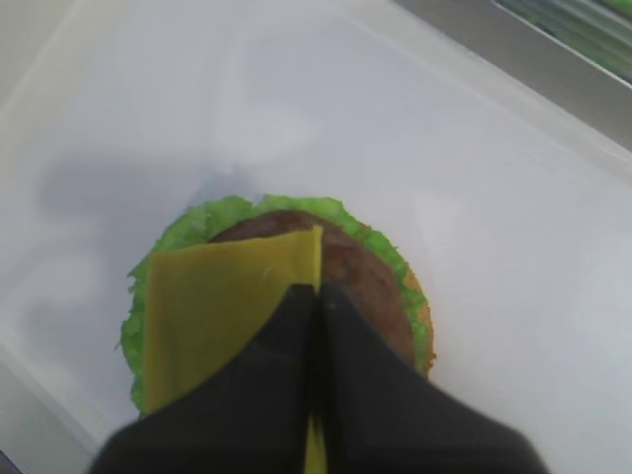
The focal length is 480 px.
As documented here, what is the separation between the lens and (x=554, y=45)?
0.545ft

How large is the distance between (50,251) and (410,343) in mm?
170

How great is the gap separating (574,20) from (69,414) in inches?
9.91

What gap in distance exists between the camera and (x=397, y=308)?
149mm

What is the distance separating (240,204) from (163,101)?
0.071m

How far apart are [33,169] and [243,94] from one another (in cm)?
10.7

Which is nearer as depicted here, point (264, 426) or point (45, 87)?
point (264, 426)

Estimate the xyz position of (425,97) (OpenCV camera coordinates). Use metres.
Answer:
(0.043, -0.050, 0.195)

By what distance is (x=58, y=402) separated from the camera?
0.711ft

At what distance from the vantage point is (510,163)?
0.187 meters

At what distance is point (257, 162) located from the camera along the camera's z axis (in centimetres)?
20.7

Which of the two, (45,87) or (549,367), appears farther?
(45,87)

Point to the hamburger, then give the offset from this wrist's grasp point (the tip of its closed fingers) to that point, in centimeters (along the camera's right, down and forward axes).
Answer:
[360, 286], offset (1.3, -0.5, 2.7)

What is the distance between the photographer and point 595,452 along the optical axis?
174 mm

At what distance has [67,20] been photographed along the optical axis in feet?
0.752

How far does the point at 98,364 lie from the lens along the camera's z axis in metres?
0.215

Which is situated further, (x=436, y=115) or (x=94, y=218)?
(x=94, y=218)

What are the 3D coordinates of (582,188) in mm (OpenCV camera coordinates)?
(98, -13, 181)
